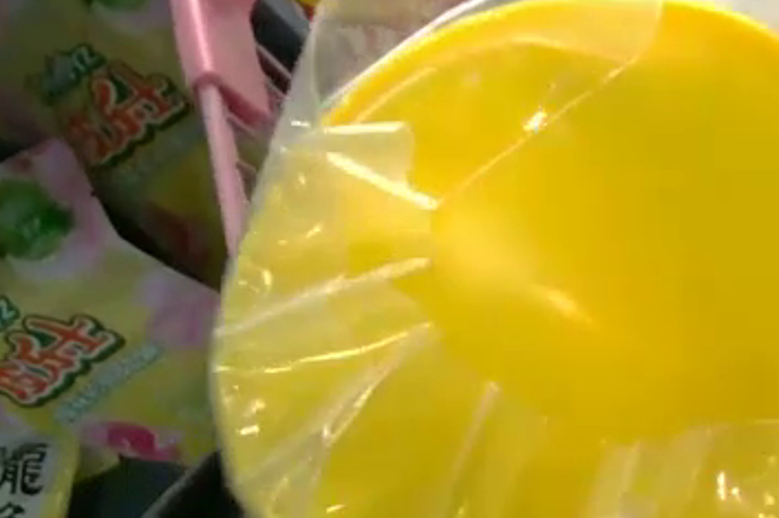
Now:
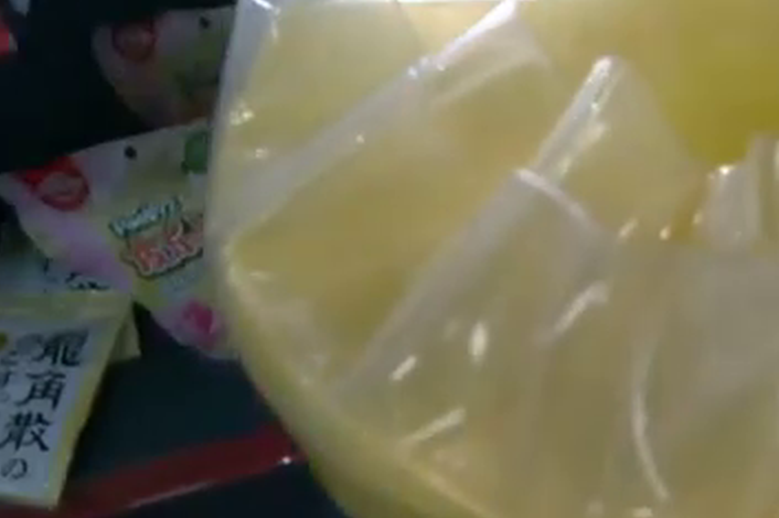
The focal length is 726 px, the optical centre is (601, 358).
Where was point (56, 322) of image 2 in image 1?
[19, 430]
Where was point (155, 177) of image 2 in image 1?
out of view
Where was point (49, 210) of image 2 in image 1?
out of view
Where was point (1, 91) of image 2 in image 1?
out of view
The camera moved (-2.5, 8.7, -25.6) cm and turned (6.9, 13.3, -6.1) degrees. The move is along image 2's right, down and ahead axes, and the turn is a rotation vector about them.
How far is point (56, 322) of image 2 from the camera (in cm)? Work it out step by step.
Match in image 1: (19, 430)
Lens distortion: small
With the camera's turn undone = (19, 430) rotated by (-6.9, -13.3, 6.1) degrees = (-355, 460)
Shift in x = -355 − 56 = -411 px
Pixels from centre = -355 − 601 = -956 px
Depth = (focal length × move right − pixels from centre × move ahead) ÷ shift = (726 × (-2.5) − (-956) × (-25.6)) ÷ (-411) = (-1815 − 24473.6) ÷ (-411) = -26288.6 ÷ (-411) = 64.0 cm
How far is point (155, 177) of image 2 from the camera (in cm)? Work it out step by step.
Match in image 1: out of view, so can't triangulate
Estimated depth ≈ 49.7 cm
